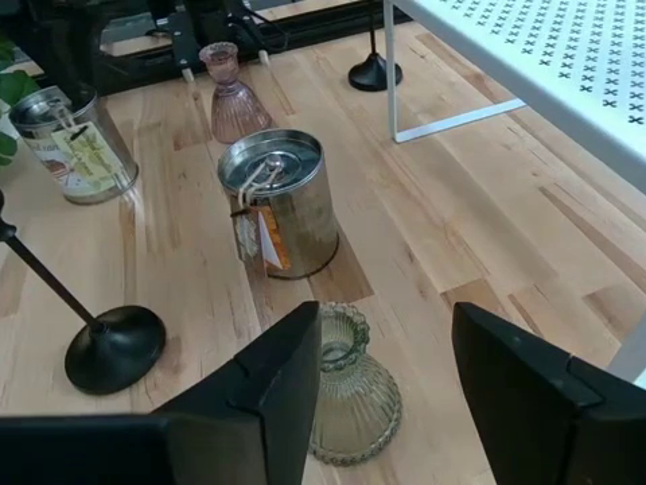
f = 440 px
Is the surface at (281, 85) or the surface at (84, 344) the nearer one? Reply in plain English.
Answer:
Looking at the surface at (281, 85) and the surface at (84, 344), what sits nearer the lens is the surface at (84, 344).
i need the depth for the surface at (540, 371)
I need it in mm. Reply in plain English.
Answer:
Along the camera's viewing axis, the surface at (540, 371) is 66 mm out.
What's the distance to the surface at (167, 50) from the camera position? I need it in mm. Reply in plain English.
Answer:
The camera sees the surface at (167, 50) at a depth of 649 mm.
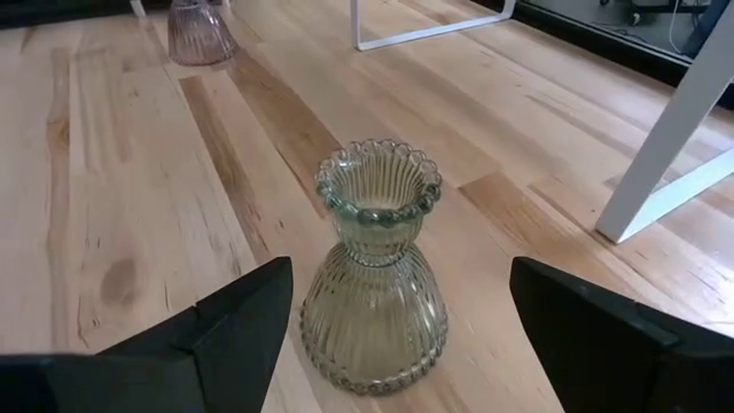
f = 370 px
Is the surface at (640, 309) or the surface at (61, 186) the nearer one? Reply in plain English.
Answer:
Looking at the surface at (640, 309) and the surface at (61, 186), what sits nearer the lens is the surface at (640, 309).
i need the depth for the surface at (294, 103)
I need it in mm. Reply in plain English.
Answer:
Along the camera's viewing axis, the surface at (294, 103) is 323 mm out.
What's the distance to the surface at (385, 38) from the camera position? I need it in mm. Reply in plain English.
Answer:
The camera sees the surface at (385, 38) at a depth of 430 mm.
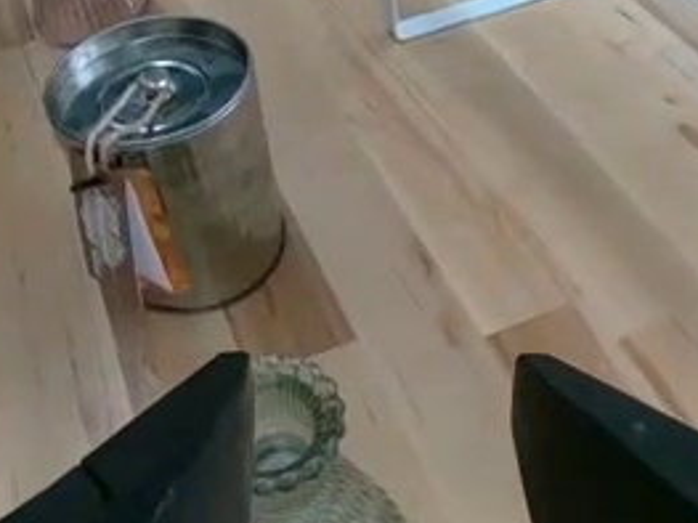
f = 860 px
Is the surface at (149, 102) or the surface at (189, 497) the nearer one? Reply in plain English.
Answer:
Looking at the surface at (149, 102) and the surface at (189, 497), what sits nearer the lens is the surface at (189, 497).
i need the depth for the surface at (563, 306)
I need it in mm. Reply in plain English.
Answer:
Along the camera's viewing axis, the surface at (563, 306) is 340 mm out.
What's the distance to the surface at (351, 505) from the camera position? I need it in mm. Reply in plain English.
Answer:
The camera sees the surface at (351, 505) at a depth of 244 mm.
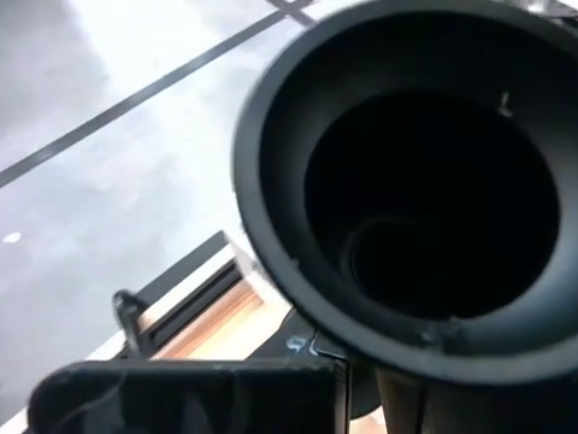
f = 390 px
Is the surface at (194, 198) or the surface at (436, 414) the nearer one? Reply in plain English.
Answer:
Looking at the surface at (194, 198) and the surface at (436, 414), what sits nearer the lens is the surface at (436, 414).
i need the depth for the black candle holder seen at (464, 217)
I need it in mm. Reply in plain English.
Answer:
Along the camera's viewing axis, the black candle holder seen at (464, 217) is 95 mm out.
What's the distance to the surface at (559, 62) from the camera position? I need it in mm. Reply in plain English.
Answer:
The camera sees the surface at (559, 62) at a depth of 61 mm.
